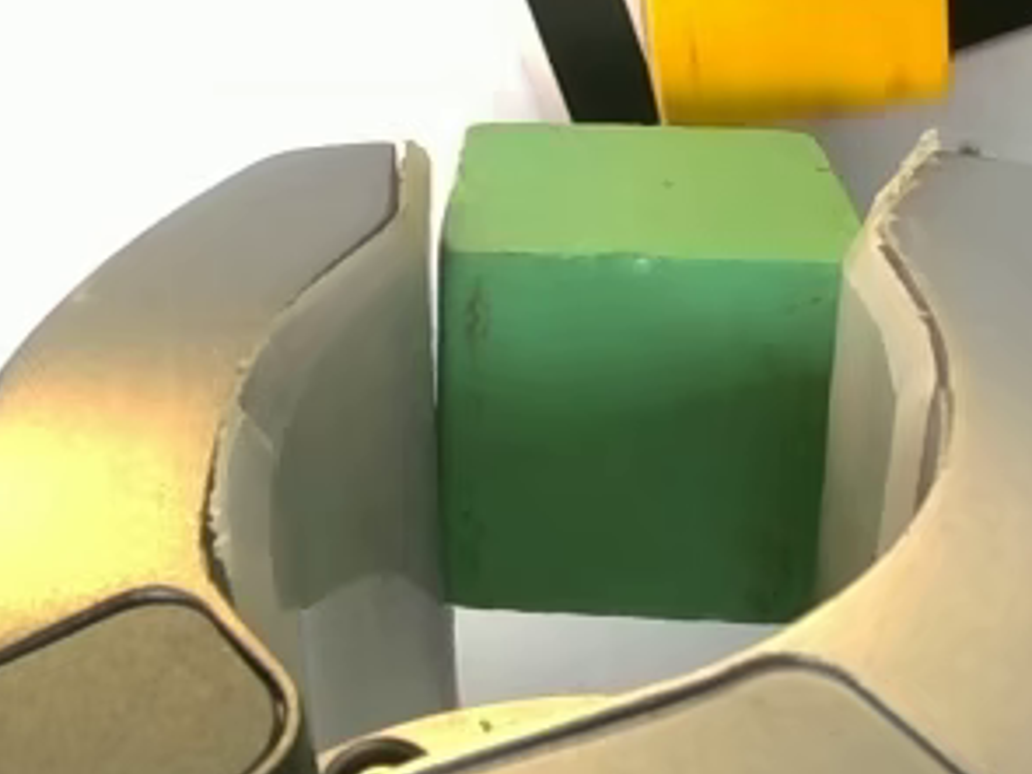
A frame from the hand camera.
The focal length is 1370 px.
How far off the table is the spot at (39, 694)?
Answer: Roughly 8.6 inches.
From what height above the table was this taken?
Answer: Roughly 10.6 inches.
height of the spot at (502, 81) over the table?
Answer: Roughly 0.0 inches.
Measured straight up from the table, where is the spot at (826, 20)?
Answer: Roughly 3.2 inches.
